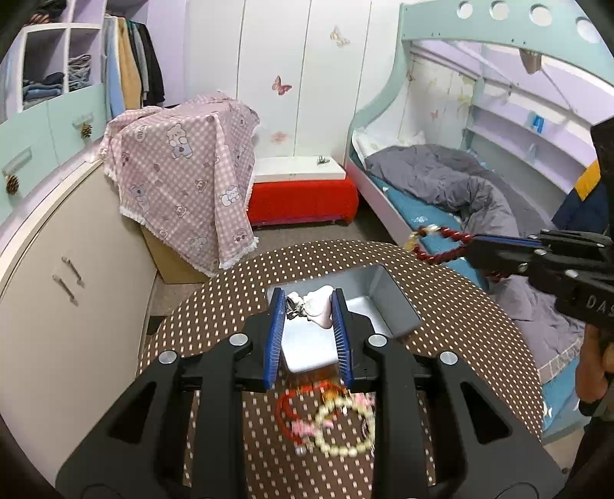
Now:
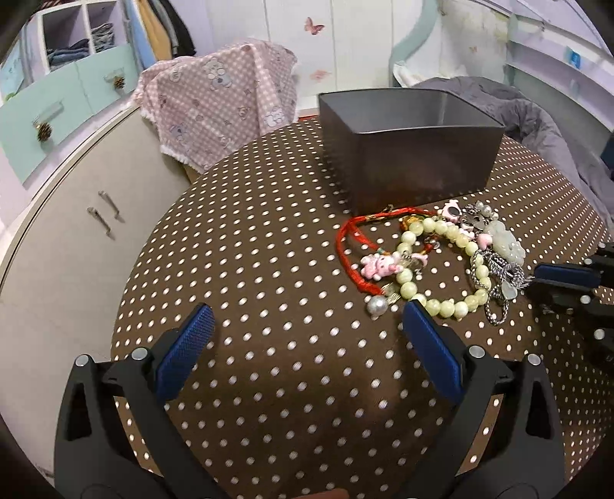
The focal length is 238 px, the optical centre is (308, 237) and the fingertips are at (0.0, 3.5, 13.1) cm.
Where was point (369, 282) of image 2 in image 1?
[296, 436]
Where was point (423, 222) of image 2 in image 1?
[335, 400]
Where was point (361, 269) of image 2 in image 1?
[291, 428]
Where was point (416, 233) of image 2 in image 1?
[328, 408]
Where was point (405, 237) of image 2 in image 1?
[321, 411]
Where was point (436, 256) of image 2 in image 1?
[342, 417]
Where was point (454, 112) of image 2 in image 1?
[384, 287]
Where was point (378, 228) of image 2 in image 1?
[305, 398]
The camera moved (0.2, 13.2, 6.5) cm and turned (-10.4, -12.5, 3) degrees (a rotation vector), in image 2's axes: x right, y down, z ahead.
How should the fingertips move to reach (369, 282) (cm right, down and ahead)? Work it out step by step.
Match in image 1: (296, 436)
Lens distortion: too large to triangulate
Depth ≈ 13.6 cm
Right of the camera = (x − centre x) × depth / focal length = (369 − 308) × 13.6 / 238 = 3.5 cm
Down from the camera = (y − centre y) × depth / focal length = (282 − 237) × 13.6 / 238 = 2.6 cm
Offset = (right, down, depth) − fingertips = (3.5, 2.6, 13.6) − (0.0, 3.5, 13.1) = (3.5, -0.9, 0.5) cm
Between the fingers? maybe
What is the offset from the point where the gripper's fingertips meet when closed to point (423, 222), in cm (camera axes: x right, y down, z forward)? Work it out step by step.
Match in image 1: (335, 400)
Lens distortion: too large to triangulate
Depth ≈ 14.2 cm
Right of the camera ≈ 7.6 cm
Down from the camera ≈ -1.0 cm
Offset = (right, down, depth) − fingertips = (7.6, -1.0, 14.2) − (0.0, 3.5, 13.1) = (7.6, -4.5, 1.1) cm
Between the fingers? no
